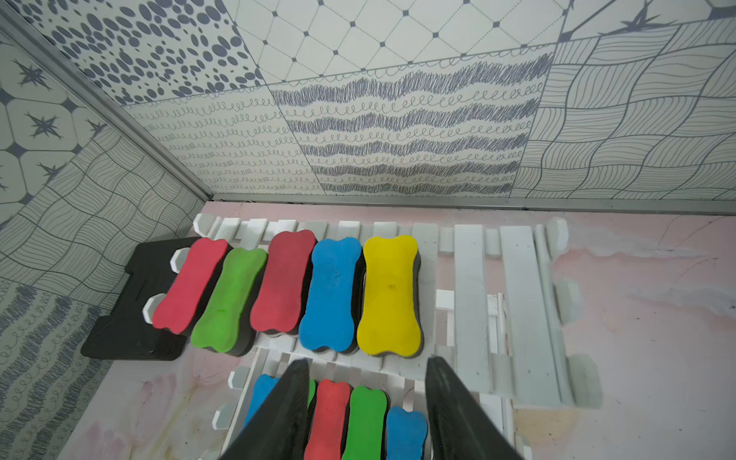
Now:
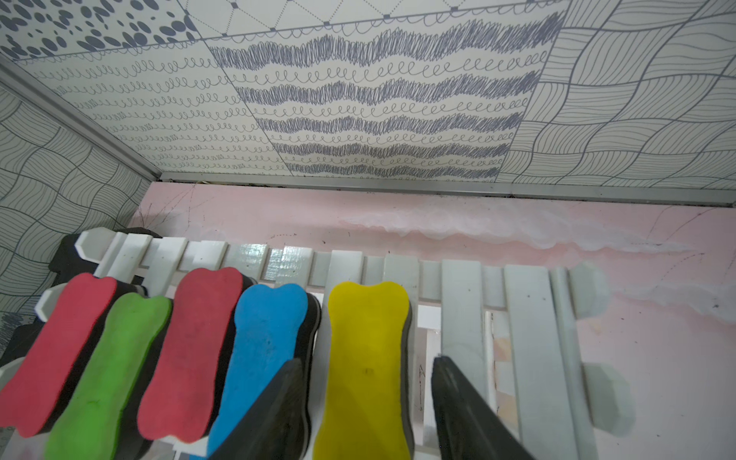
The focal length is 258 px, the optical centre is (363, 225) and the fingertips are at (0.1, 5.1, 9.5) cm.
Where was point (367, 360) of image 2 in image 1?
[390, 280]
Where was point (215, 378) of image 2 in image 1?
[301, 294]
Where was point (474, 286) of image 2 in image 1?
[478, 241]
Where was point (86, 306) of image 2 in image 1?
[208, 257]
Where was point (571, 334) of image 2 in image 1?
[547, 266]
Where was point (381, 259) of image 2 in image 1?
[410, 227]
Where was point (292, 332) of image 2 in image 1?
[351, 265]
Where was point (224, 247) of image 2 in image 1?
[295, 224]
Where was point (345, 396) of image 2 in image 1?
[377, 300]
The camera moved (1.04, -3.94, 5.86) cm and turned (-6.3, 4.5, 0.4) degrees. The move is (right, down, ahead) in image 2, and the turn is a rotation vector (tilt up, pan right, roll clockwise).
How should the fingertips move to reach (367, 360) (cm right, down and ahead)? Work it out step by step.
Match in image 1: (390, 280)
Lens distortion: small
Corrected for the turn = (390, 280) rotated by (6.3, -4.5, -0.4) degrees = (370, 251)
Parallax in y = 251 - 360 = -109 px
Pixels from centre = 251 - 225 = 26 px
Depth = (focal length * move down - pixels from centre * move ahead) / parallax = (258 * (-3.94) - 26 * 5.86) / (-109) = (-1016.52 - 152.36) / (-109) = -1168.88 / (-109) = 10.7 cm
Right of the camera: about 0.1 cm
Down from the camera: about 5.2 cm
From the fingertips = (right, down, depth) - fingertips = (0.1, 5.2, 10.7) - (0.1, 5.1, 9.5) = (0.0, 0.1, 1.2) cm
If I closed now, would that point be between the fingertips? maybe
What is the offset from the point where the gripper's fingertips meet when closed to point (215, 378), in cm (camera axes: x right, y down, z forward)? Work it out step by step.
Match in image 1: (301, 294)
Lens distortion: small
Corrected for the turn = (301, 294) rotated by (6.3, -4.5, -0.4) degrees = (281, 266)
Parallax in y = 266 - 378 = -112 px
Pixels from centre = 266 - 225 = 41 px
Depth = (focal length * move down - pixels from centre * move ahead) / parallax = (258 * (-3.94) - 41 * 5.86) / (-112) = (-1016.52 - 240.26) / (-112) = -1256.78 / (-112) = 11.2 cm
Right of the camera: about -6.5 cm
Down from the camera: about 6.2 cm
From the fingertips = (right, down, depth) - fingertips = (-6.5, 6.2, 11.2) - (0.1, 5.1, 9.5) = (-6.6, 1.1, 1.7) cm
If I closed now, would that point be between the fingertips? no
